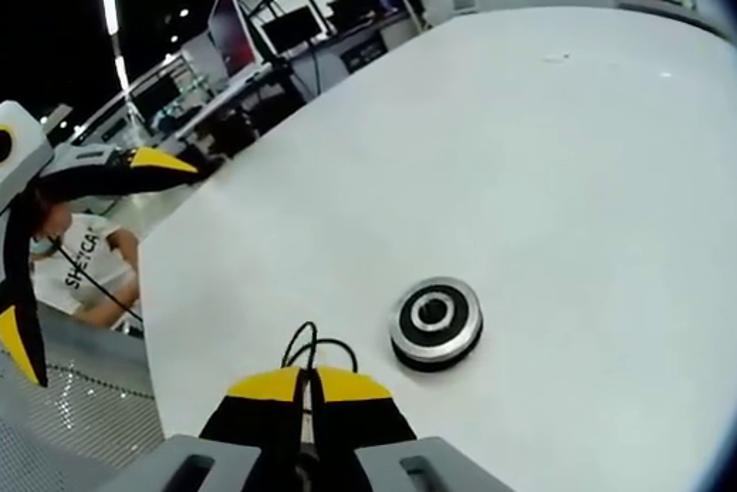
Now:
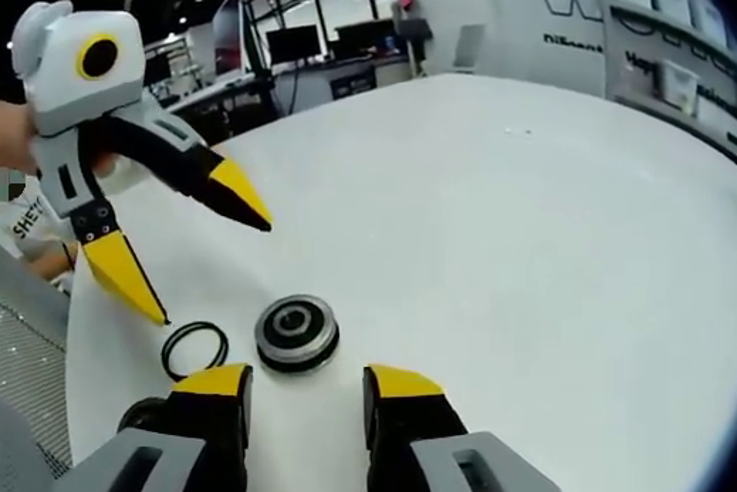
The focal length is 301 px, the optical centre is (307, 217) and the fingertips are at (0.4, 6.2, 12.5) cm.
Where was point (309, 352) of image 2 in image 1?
[457, 347]
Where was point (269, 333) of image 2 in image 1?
[408, 331]
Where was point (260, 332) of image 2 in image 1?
[397, 330]
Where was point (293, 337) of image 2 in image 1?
[437, 332]
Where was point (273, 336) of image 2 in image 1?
[413, 333]
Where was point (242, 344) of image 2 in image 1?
[366, 351]
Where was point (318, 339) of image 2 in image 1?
[466, 330]
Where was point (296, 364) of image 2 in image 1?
[442, 362]
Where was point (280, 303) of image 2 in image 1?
[412, 292]
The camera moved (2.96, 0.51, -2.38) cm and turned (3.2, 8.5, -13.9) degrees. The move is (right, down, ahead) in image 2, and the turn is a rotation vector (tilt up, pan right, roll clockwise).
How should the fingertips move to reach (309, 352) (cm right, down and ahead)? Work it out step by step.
Same point in image 1: (457, 347)
Lens distortion: too large to triangulate
Depth by eye ≈ 12.9 cm
Right of the camera ≈ 0.1 cm
Down from the camera ≈ 6.2 cm
Offset = (right, down, depth) - fingertips = (0.1, 6.2, 12.9) - (0.4, 6.2, 12.5) = (-0.3, 0.0, 0.4) cm
If I closed now, would that point be between the fingertips? yes
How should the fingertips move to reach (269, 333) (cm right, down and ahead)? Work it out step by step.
Same point in image 1: (408, 331)
Lens distortion: too large to triangulate
Depth by eye ≈ 14.1 cm
Right of the camera ≈ -1.9 cm
Down from the camera ≈ 5.7 cm
Offset = (right, down, depth) - fingertips = (-1.9, 5.7, 14.1) - (0.4, 6.2, 12.5) = (-2.3, -0.5, 1.6) cm
If I closed now, would that point be between the fingertips? no
